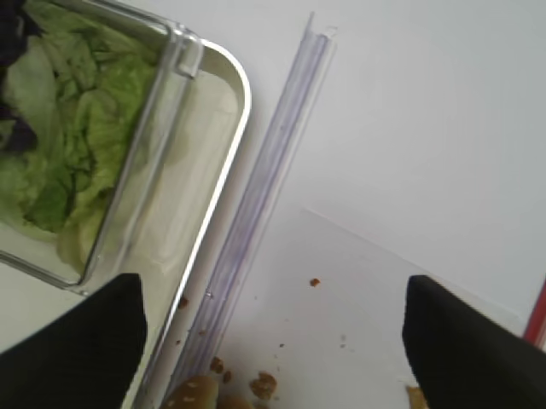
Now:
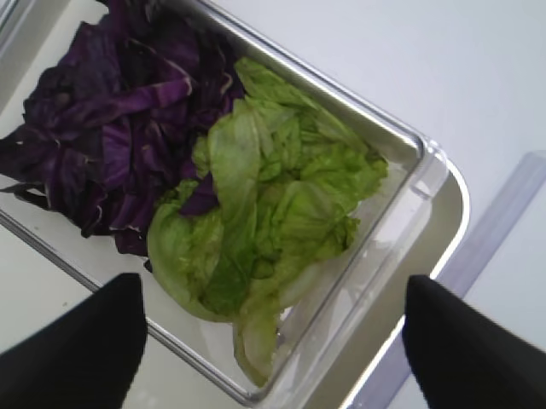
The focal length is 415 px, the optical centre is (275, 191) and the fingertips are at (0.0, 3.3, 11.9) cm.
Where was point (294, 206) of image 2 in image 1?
[92, 116]
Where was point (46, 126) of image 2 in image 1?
out of view
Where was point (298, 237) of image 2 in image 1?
[102, 144]
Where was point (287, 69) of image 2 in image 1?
out of view
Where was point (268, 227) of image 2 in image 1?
[72, 140]
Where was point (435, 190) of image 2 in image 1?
[194, 68]
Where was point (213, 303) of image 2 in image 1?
[39, 219]
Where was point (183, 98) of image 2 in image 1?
out of view
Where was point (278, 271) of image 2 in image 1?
[97, 180]
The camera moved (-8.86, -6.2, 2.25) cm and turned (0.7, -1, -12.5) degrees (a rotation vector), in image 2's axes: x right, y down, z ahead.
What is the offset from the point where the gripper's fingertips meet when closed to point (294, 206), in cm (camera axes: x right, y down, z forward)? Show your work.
Same point in image 1: (92, 116)
Lens distortion: small
With the camera's turn undone = (92, 116) rotated by (-0.7, 1, 12.5) degrees = (121, 85)
Disparity in x = 121 - 294 = -173 px
Pixels from centre = 121 - 275 = -154 px
Depth = (focal length * move right - pixels from centre * move ahead) / disparity = (415 * (-8.86) - (-154) * 2.25) / (-173) = (-3676.9 - (-346.5)) / (-173) = -3330.4 / (-173) = 19.3 cm
Right of the camera = (x - centre x) * depth / focal length = (294 - 275) * 19.3 / 415 = 0.9 cm
Down from the camera = (y - centre y) * depth / focal length = (206 - 191) * 19.3 / 415 = 0.7 cm
Offset = (right, down, depth) - fingertips = (0.9, 0.7, 19.3) - (0.0, 3.3, 11.9) = (0.9, -2.6, 7.4) cm
Between the fingers? no
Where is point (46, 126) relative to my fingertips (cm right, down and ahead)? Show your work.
Same point in image 1: out of view, so can't triangulate
Depth ~ 21.4 cm
Right of the camera = (x - centre x) * depth / focal length = (46 - 275) * 21.4 / 415 = -11.8 cm
Down from the camera = (y - centre y) * depth / focal length = (126 - 191) * 21.4 / 415 = -3.4 cm
Offset = (right, down, depth) - fingertips = (-11.8, -3.4, 21.4) - (0.0, 3.3, 11.9) = (-11.8, -6.7, 9.5) cm
Between the fingers? no
